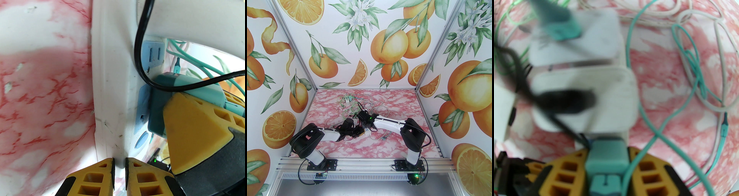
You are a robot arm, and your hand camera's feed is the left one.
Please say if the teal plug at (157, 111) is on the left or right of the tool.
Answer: Right
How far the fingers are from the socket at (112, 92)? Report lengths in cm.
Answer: ~5.5 centimetres
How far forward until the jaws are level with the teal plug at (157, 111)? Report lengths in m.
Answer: ~0.006 metres
